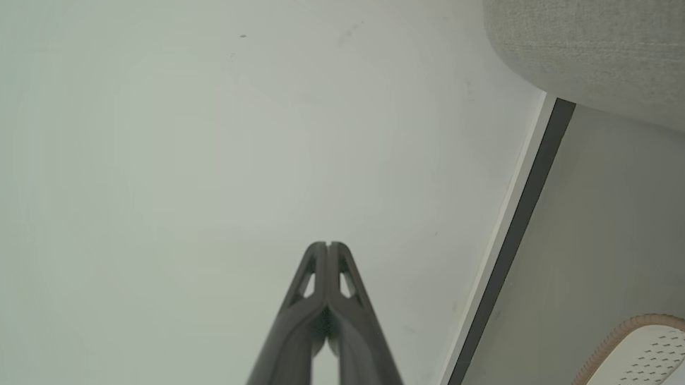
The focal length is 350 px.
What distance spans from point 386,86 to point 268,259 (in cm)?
41.4

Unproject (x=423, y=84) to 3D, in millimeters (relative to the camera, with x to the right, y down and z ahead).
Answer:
(139, -185, 622)

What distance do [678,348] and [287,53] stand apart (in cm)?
65.5

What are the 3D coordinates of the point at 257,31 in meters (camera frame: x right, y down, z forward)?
(-0.133, -0.251, 0.563)

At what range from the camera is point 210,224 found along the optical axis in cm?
68.1

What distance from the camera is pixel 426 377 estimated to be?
931 millimetres

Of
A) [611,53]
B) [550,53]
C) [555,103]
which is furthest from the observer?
[555,103]

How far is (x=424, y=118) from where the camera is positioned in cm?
64.6

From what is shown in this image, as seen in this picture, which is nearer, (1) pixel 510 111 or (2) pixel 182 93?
(2) pixel 182 93

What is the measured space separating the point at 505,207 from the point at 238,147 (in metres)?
0.55

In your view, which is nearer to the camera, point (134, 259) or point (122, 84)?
point (122, 84)

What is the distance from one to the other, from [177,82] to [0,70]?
277mm

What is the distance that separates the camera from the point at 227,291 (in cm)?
74.7

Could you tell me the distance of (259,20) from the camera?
0.56m

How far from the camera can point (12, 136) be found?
0.57m

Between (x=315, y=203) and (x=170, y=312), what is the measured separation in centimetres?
42.7

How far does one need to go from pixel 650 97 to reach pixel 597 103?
0.07 m

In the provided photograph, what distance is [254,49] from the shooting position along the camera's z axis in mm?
572

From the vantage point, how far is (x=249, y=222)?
2.258 feet

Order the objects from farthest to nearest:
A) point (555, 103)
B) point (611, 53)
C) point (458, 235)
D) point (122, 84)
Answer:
1. point (458, 235)
2. point (555, 103)
3. point (122, 84)
4. point (611, 53)

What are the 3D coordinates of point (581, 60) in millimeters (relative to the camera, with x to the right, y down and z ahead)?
(164, -91, 248)

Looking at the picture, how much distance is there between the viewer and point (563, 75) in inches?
11.12

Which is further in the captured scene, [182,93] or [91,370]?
[91,370]
